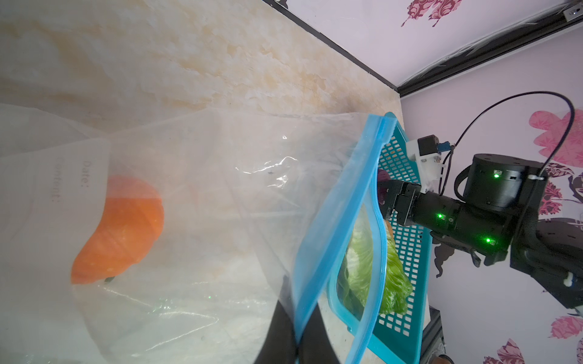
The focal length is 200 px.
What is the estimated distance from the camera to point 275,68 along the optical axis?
0.358 m

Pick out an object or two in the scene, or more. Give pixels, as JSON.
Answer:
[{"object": "blue strip", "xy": [341, 227]}, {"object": "cabbage", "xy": [363, 267]}, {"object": "pumpkin", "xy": [123, 230]}]

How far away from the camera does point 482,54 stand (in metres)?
0.604

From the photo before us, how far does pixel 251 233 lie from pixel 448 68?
788 millimetres

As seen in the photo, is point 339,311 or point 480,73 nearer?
point 339,311

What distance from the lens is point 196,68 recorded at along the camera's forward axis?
26.9 centimetres

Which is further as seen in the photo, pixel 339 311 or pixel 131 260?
pixel 339 311

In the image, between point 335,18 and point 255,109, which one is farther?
point 335,18

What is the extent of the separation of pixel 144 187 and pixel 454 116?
827mm

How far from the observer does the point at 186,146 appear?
248 millimetres

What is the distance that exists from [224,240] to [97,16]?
26.3 cm

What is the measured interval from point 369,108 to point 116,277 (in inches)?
23.34

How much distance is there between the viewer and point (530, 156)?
530 mm

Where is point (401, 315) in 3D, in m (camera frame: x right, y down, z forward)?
(0.190, 0.236, 0.361)

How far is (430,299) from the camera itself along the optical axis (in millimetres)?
687

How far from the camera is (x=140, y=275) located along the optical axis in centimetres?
20.2

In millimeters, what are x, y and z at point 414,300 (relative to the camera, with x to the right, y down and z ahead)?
(219, 217, 372)

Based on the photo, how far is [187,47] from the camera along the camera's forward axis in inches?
10.41
